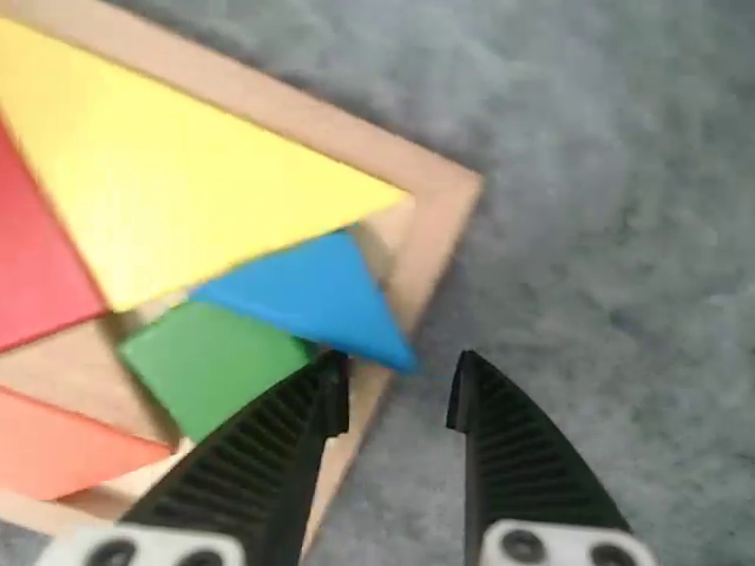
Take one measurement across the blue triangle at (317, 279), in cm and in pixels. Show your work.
True size: about 2.4 cm
Opposite edges: (299, 337), (333, 233)
Size in pixels = sqrt((333 - 299)^2 + (337 - 233)^2) = 109 px
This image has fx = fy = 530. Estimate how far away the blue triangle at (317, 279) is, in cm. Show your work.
Distance = focal length * true size / size in pixels = 530 * 2.4 / 109 = 11.7 cm
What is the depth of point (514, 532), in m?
0.075
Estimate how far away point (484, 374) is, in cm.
11.4
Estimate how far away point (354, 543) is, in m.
0.143
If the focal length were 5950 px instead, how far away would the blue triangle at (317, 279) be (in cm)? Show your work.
Distance = focal length * true size / size in pixels = 5950 * 2.4 / 109 = 131.0 cm
